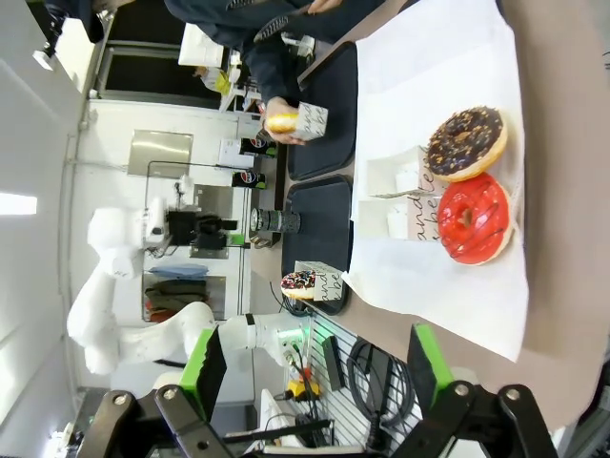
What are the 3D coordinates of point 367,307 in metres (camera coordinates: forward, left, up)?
(0.534, -0.106, -0.107)

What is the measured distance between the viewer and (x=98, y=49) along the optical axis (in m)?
2.877

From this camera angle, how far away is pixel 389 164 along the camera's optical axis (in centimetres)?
42.2

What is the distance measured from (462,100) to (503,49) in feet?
0.261

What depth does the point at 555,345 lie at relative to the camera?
243 mm

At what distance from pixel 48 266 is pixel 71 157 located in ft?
3.782

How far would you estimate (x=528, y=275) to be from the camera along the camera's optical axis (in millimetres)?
277

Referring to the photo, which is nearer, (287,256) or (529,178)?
(529,178)

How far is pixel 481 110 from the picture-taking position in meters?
0.285

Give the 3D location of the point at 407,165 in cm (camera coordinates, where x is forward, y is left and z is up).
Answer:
(39.2, -12.7, 8.8)

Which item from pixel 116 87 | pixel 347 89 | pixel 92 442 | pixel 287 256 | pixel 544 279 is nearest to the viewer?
pixel 92 442

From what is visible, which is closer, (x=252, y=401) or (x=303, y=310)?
(x=303, y=310)

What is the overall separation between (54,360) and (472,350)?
12.472 ft

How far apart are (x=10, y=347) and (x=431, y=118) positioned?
3.180 metres

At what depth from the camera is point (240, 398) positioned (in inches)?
145.48

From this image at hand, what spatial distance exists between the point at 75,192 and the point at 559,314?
3955 mm

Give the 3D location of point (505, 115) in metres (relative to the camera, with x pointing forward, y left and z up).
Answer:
(0.280, -0.198, 0.119)

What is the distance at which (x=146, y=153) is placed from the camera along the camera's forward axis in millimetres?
3287

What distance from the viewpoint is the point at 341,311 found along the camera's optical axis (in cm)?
60.6

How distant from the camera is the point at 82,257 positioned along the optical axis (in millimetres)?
3271

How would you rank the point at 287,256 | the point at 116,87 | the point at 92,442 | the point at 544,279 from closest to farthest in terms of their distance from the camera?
1. the point at 92,442
2. the point at 544,279
3. the point at 287,256
4. the point at 116,87

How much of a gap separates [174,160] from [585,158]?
3.598 m

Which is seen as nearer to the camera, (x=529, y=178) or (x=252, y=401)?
(x=529, y=178)
